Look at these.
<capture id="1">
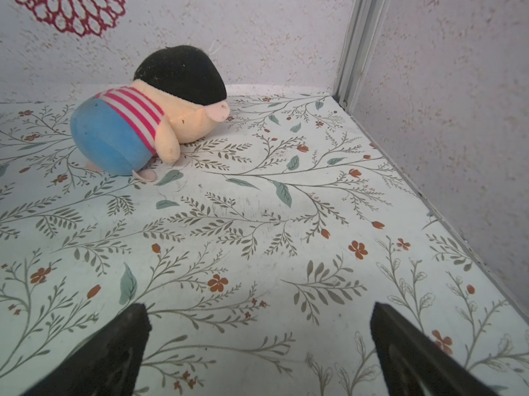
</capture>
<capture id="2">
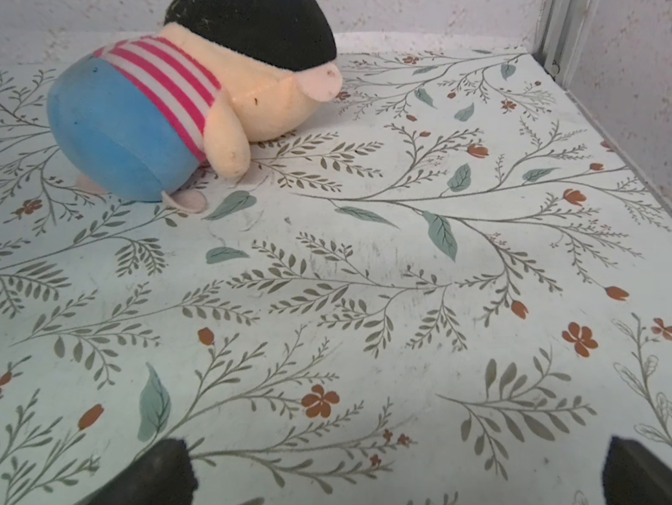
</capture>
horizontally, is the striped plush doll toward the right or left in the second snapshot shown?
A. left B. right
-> A
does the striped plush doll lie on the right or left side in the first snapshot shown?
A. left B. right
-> A
